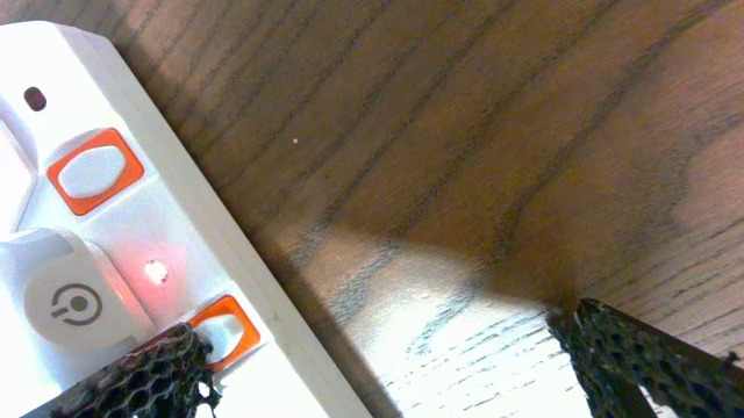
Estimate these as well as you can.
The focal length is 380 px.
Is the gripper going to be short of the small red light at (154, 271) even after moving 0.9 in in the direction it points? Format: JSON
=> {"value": false}
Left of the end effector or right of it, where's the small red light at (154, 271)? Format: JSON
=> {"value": "left"}
